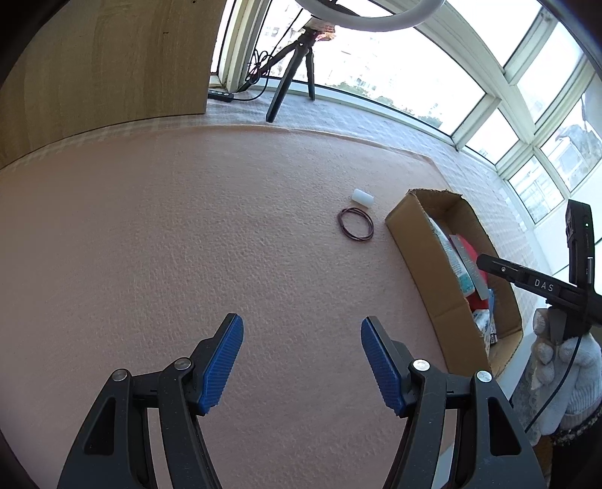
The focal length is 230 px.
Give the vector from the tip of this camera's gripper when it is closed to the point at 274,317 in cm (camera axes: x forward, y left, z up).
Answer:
(6.4, 2.4, -1.7)

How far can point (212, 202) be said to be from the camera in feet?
0.756

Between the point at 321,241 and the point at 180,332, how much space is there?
0.167 m

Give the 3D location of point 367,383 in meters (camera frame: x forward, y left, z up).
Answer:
(0.189, -0.061, -0.119)

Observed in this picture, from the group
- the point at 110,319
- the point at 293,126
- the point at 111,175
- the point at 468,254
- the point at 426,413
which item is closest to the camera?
the point at 426,413

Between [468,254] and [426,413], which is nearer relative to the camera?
[426,413]

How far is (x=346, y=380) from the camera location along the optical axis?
7.29 inches

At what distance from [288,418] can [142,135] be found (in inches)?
15.51

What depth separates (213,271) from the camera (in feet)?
0.644

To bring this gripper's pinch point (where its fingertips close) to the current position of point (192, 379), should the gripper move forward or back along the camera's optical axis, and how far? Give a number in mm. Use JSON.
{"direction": "back", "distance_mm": 63}

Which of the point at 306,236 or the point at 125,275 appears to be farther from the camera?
the point at 306,236

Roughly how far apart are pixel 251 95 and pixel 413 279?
43.8cm

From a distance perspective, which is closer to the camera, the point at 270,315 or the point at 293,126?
the point at 270,315

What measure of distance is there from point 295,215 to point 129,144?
0.868 feet

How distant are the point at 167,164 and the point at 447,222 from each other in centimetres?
44.9

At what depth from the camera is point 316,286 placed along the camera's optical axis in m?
0.223

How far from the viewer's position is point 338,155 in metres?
0.350

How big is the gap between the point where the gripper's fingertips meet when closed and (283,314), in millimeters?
72

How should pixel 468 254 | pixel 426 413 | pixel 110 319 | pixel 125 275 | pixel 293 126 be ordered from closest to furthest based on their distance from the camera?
pixel 426 413 → pixel 110 319 → pixel 125 275 → pixel 468 254 → pixel 293 126

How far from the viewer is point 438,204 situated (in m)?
0.316

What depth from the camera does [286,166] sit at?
11.65 inches

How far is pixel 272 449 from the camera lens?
13.7 centimetres

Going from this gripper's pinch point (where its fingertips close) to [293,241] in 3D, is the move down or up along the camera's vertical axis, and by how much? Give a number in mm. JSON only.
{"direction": "up", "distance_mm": 51}

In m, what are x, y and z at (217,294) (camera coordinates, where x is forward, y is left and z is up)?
(0.188, 0.072, -0.032)

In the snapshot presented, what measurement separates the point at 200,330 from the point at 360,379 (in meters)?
0.148

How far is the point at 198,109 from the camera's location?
29.8 centimetres

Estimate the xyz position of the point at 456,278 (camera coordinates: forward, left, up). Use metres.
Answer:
(0.207, -0.165, -0.022)
